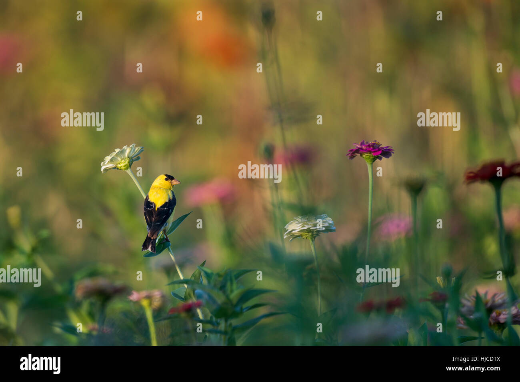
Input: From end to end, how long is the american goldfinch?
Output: Roughly 0.114 metres
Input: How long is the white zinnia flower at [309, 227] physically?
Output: Roughly 0.073 metres
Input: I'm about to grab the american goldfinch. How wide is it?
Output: Roughly 0.041 metres
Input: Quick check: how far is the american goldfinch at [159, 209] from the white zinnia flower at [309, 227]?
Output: Roughly 0.221 metres
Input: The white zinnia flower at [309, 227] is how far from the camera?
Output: Roughly 1.094 metres
